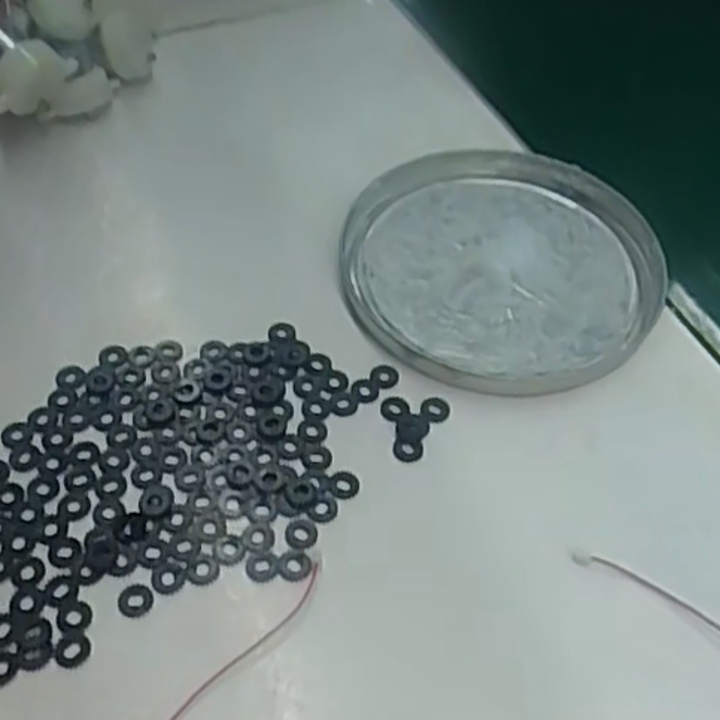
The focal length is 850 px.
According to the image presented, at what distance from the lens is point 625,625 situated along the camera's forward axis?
0.266 m

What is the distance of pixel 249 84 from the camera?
0.463m

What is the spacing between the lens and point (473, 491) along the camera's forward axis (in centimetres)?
29.4

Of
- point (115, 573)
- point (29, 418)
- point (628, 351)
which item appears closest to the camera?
point (115, 573)

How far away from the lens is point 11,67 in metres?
0.355

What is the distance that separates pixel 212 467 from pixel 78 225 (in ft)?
0.469

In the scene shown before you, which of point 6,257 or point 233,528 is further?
point 6,257

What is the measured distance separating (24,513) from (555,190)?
10.44 inches

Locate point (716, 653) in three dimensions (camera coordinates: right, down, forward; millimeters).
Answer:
(108, 89, 262)

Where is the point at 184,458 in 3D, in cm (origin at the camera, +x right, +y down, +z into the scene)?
(-6.1, 3.4, 29.4)

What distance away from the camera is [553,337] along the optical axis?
340 millimetres

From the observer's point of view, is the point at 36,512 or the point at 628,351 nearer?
the point at 36,512

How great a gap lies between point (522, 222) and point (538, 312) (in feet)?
0.178

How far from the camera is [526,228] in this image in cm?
38.1

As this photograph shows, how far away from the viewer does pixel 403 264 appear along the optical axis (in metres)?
0.363

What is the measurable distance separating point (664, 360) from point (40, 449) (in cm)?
23.3

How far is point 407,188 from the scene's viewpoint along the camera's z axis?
389mm

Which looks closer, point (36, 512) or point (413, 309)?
point (36, 512)

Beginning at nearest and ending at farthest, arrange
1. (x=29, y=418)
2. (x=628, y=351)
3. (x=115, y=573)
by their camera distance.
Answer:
(x=115, y=573), (x=29, y=418), (x=628, y=351)

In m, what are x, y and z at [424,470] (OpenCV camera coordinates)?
(0.023, 0.039, 0.300)

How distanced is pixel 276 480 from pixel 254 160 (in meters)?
0.210

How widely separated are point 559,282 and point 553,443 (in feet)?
0.269

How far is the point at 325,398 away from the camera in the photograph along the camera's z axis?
12.34 inches
